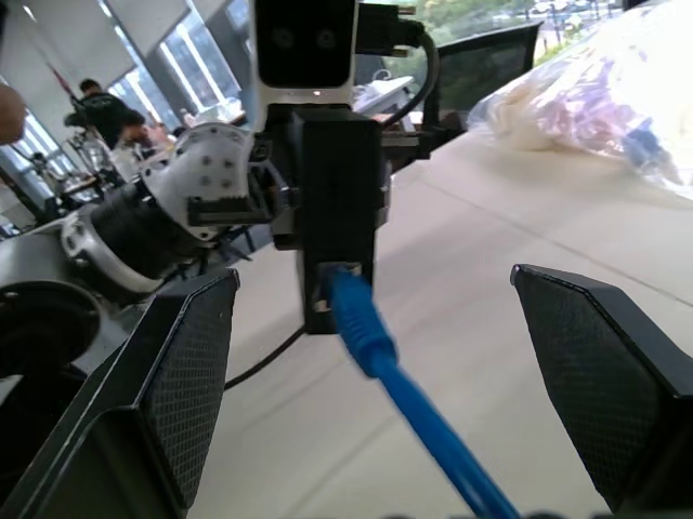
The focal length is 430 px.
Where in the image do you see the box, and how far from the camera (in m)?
(340, 205), 0.133 m

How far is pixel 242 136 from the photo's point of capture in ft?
0.815

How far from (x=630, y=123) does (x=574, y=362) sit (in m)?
0.450

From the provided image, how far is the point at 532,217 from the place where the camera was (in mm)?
426

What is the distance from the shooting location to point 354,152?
13.0cm

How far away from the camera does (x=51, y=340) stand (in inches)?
9.10

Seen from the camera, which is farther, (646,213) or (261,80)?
(646,213)

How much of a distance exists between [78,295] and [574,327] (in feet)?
0.806

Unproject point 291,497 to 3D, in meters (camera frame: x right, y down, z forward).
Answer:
(-0.032, 0.156, 0.278)

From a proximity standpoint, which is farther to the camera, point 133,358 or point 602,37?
point 602,37

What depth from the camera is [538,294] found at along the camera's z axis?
0.090 metres

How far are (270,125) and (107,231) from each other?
0.133 m

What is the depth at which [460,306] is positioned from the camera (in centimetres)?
36.1

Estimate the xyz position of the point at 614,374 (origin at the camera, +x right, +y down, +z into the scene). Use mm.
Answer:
(43, 18, 67)

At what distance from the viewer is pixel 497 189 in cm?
50.5

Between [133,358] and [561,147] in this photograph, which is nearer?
[133,358]

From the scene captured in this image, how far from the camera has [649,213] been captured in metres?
0.356

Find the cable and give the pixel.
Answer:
(374, 347)

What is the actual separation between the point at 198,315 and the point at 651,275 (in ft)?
1.090
